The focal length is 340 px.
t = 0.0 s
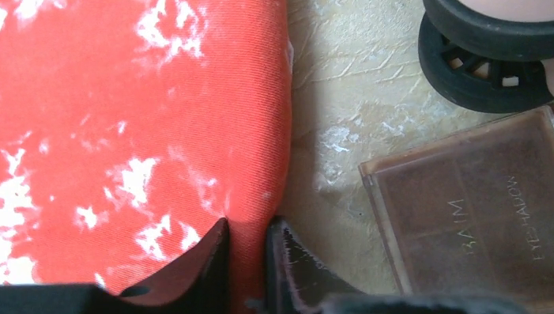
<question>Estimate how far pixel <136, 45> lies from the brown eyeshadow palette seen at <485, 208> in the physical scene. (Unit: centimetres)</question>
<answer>16.3 cm</answer>
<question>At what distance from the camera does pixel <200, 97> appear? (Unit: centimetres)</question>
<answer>14.7 cm</answer>
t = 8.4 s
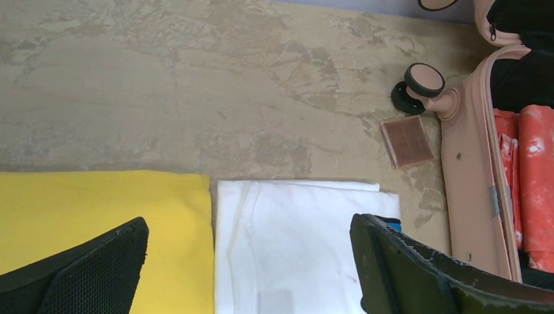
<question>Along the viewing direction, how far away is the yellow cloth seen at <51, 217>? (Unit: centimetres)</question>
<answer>32.6 cm</answer>
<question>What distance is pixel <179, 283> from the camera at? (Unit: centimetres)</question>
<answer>33.7 cm</answer>
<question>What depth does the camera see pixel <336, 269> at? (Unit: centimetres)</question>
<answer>38.4 cm</answer>
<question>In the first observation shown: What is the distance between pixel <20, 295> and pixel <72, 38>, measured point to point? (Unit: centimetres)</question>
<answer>17.5 cm</answer>
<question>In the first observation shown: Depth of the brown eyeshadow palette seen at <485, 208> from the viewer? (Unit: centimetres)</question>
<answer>12.7 cm</answer>
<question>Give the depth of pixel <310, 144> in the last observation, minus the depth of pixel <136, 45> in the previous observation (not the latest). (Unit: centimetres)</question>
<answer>28.9 cm</answer>
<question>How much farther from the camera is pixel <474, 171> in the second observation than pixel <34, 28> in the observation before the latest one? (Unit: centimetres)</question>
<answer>21.9 cm</answer>
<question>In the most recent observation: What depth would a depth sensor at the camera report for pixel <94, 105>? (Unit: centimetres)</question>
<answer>39.7 cm</answer>
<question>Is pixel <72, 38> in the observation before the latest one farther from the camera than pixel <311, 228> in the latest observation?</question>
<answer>No</answer>
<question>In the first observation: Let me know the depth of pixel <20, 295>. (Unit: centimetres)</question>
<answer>3.1 cm</answer>
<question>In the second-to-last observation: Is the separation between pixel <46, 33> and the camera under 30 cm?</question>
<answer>Yes</answer>
